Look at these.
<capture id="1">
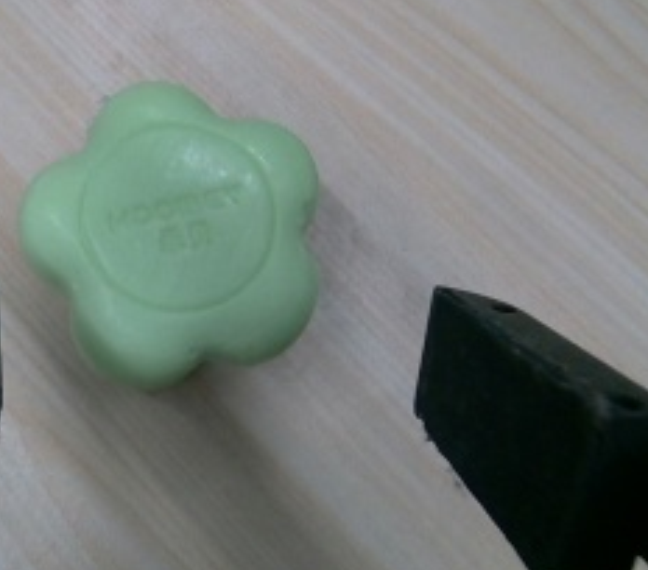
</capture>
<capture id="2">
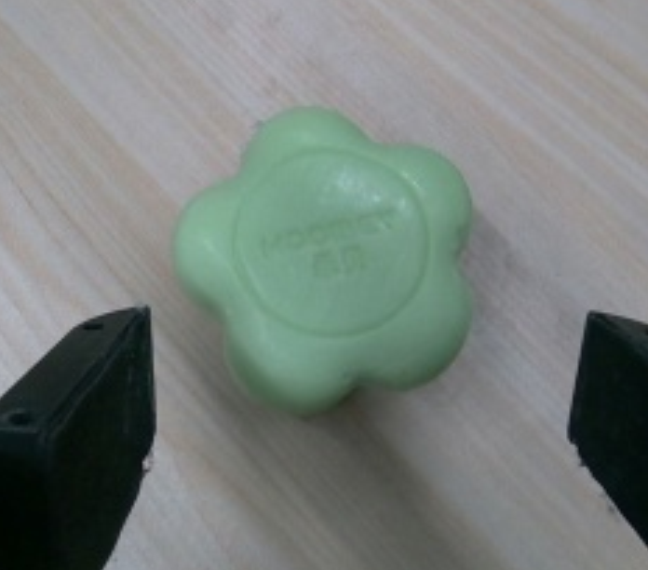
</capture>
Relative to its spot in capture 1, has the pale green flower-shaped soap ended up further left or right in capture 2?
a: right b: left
a

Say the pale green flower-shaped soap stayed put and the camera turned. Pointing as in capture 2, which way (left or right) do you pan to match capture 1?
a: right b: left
a

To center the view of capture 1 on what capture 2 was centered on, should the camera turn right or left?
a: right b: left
b

